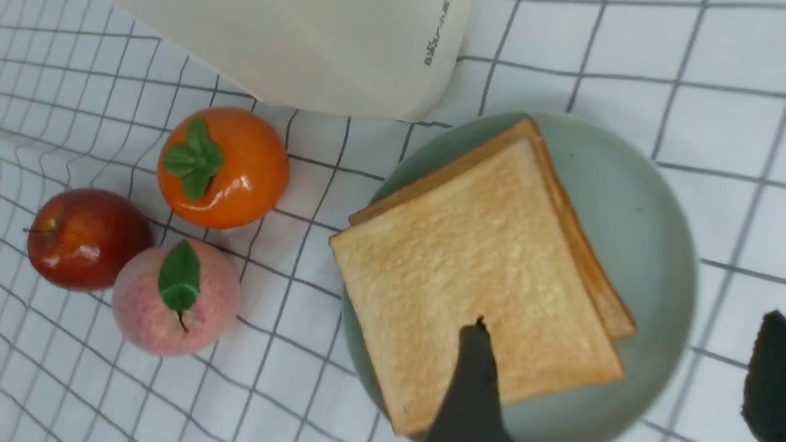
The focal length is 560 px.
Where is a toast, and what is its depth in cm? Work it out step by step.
Position in the image: (459, 256)
Edges: (362, 331), (572, 250)
Apparent span = sqrt((572 - 362)**2 + (331 - 250)**2) = 225 px
Physical span ~ 10.8 cm
Depth = focal length * physical span / apparent span = 560 * 10.8 / 225 = 26.9 cm
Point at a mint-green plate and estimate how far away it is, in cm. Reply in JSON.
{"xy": [634, 224], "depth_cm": 25.4}
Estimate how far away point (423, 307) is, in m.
0.261
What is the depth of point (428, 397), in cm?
26.1
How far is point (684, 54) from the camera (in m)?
0.253
